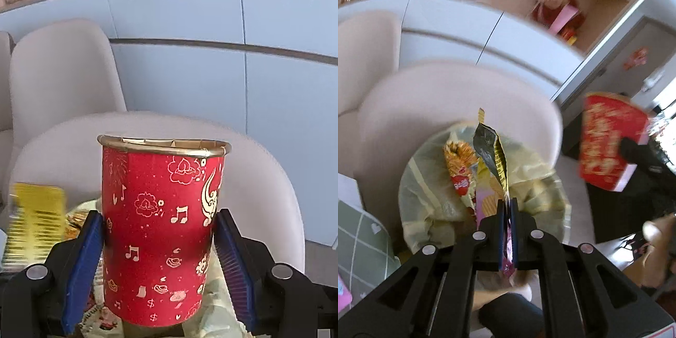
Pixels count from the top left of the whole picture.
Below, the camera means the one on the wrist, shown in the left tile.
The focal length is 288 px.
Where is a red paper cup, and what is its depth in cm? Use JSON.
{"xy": [163, 234], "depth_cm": 10.3}
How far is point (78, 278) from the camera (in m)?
0.080
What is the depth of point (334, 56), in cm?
56.5
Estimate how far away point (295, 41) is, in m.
0.598
